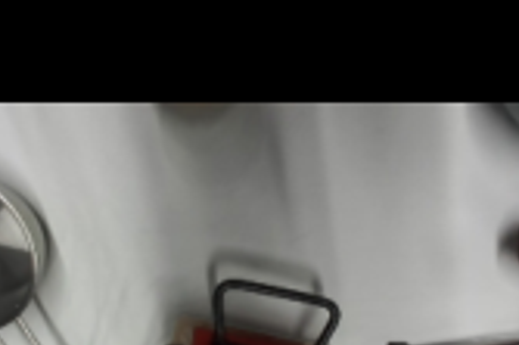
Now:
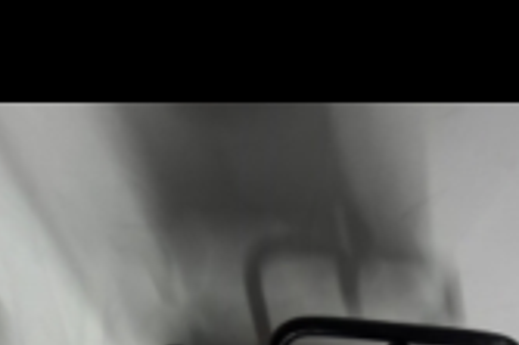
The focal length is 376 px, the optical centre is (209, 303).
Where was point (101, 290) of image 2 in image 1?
[124, 268]
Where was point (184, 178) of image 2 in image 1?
[180, 212]
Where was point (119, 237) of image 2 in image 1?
[141, 238]
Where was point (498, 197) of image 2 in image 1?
[334, 240]
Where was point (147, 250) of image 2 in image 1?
[155, 247]
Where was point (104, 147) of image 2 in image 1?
[142, 191]
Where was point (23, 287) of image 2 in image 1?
[80, 261]
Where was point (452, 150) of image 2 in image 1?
[310, 214]
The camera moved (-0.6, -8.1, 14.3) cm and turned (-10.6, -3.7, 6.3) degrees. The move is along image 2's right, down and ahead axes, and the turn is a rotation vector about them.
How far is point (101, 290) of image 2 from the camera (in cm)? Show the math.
Same point in image 1: (124, 268)
Lens distortion: small
With the camera's turn undone = (124, 268) rotated by (10.6, 3.7, -6.3) degrees = (140, 205)
Parallax in y = 205 - 290 = -85 px
Pixels from centre = 205 - 303 = -98 px
Depth = (focal length × move down - pixels from centre × move ahead) / parallax = (376 × (-8.1) - (-98) × 14.3) / (-85) = (-3045.6 - (-1401.4)) / (-85) = -1644.2 / (-85) = 19.3 cm
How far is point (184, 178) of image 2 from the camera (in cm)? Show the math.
Same point in image 1: (180, 212)
Lens distortion: small
With the camera's turn undone = (180, 212) rotated by (10.6, 3.7, -6.3) degrees = (189, 137)
Parallax in y = 137 - 178 = -41 px
Pixels from centre = 137 - 303 = -166 px
Depth = (focal length × move down - pixels from centre × move ahead) / parallax = (376 × (-8.1) - (-166) × 14.3) / (-41) = (-3045.6 - (-2373.8)) / (-41) = -671.8 / (-41) = 16.4 cm
